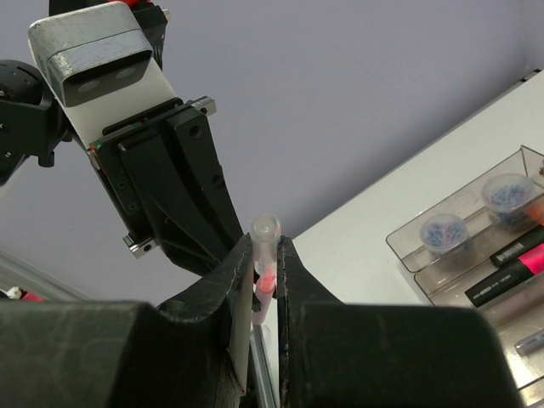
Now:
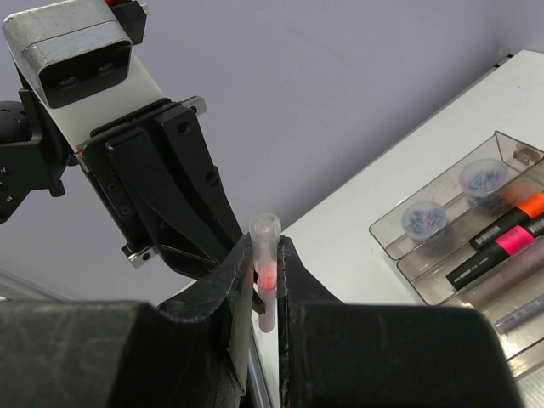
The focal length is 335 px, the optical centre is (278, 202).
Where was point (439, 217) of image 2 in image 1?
[460, 230]
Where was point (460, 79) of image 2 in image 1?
[484, 92]
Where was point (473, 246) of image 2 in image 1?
[494, 263]
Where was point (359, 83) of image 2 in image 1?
[382, 92]
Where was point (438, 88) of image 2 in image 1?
[461, 101]
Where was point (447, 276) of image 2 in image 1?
[466, 292]
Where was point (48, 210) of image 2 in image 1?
[67, 203]
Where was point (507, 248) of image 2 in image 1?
[531, 267]
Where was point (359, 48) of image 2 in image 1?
[383, 56]
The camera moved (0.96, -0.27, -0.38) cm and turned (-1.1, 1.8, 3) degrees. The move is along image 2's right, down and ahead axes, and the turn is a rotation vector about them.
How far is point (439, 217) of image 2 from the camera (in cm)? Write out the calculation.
Match in image 1: (460, 230)
Lens distortion: small
Corrected for the turn = (460, 230) rotated by (1.1, -1.8, -3) degrees = (447, 214)
Shift in x = 447 - 439 = 8 px, too small to triangulate
Depth by eye: about 45.2 cm
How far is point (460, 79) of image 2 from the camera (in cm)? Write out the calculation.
Match in image 1: (484, 92)
Lens distortion: small
Corrected for the turn = (484, 92) rotated by (1.1, -1.8, -3) degrees = (465, 77)
Shift in x = 465 - 460 = 5 px, too small to triangulate
Depth by eye: about 67.6 cm
